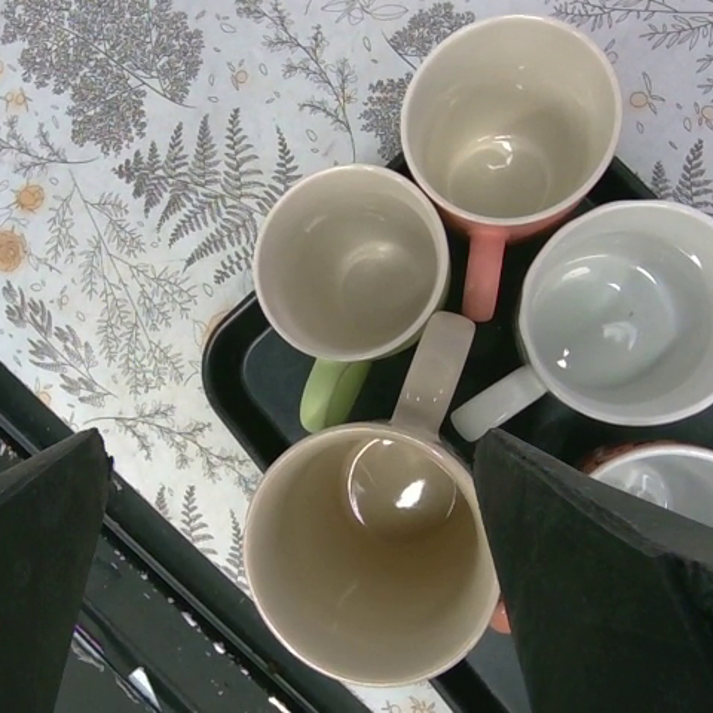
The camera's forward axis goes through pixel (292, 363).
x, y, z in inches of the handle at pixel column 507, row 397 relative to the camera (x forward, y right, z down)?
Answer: [10.6, 3.5, 0.6]
